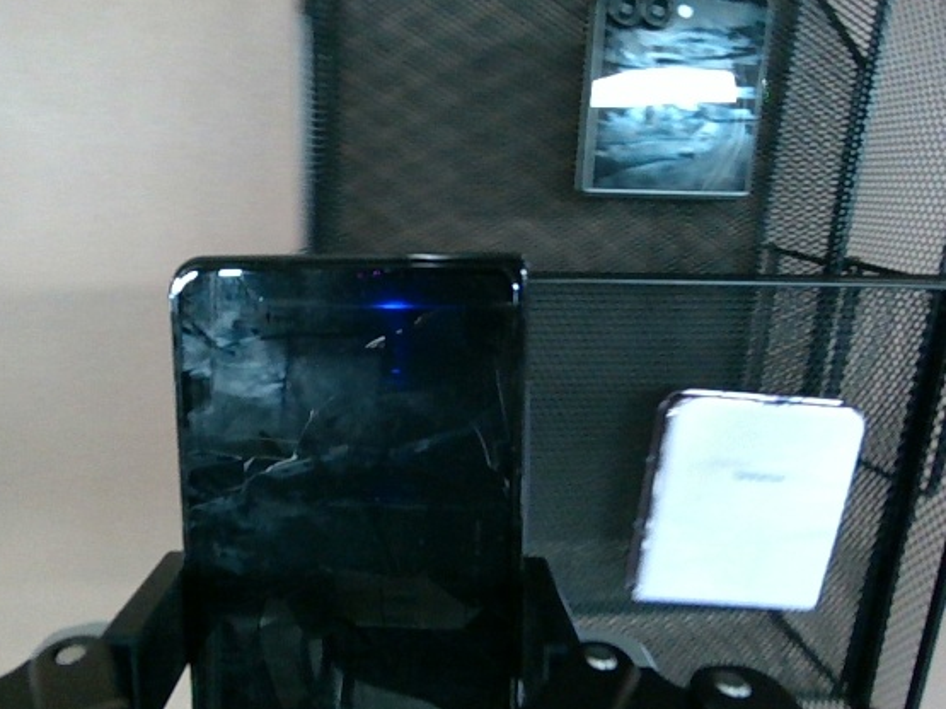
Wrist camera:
Q: Depth-wise, the pale lilac phone @ <745, 500> or the long black phone @ <350, 476>: which comes first?
A: The long black phone
Q: How wide is the pale lilac phone @ <745, 500>, for grasping purposes (cm)?
A: 7.5cm
Q: What is the distance between the camera and the small black phone @ <674, 87> (cm)?
A: 26.7cm
Q: Estimate how far the small black phone @ <674, 87> lies from the long black phone @ <350, 476> in the physical scene. Answer in cm.
A: 22.0cm
